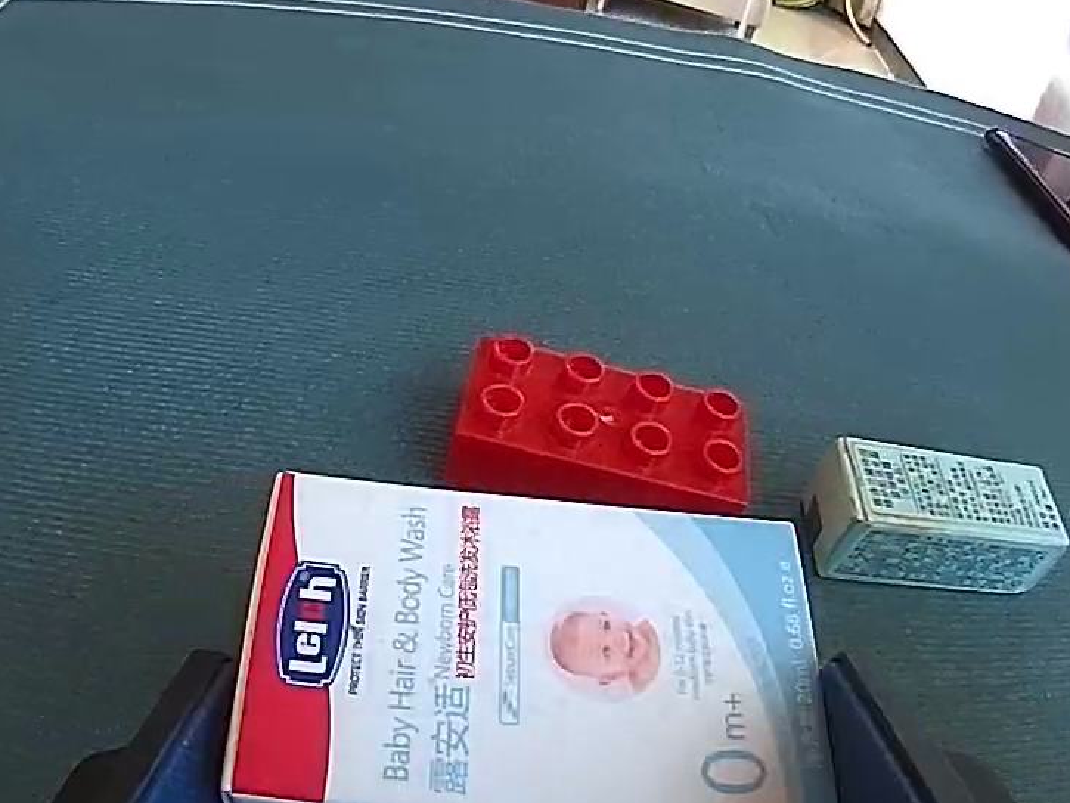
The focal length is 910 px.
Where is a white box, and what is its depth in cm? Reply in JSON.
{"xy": [527, 675], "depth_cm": 10.6}
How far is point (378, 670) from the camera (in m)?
0.10
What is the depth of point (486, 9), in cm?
41.3
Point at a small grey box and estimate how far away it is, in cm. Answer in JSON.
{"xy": [936, 512], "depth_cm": 18.8}
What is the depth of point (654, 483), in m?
0.18
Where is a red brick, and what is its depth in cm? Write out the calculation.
Position in the image: (604, 424)
Edge pixels: (456, 409), (747, 439)
Size in the image = sqrt((747 - 456)**2 + (439 - 409)**2) = 293 px
Actual size ~ 6.5 cm
Distance from the camera = focal length * actual size / size in the image = 910 * 6.5 / 293 = 20.2 cm
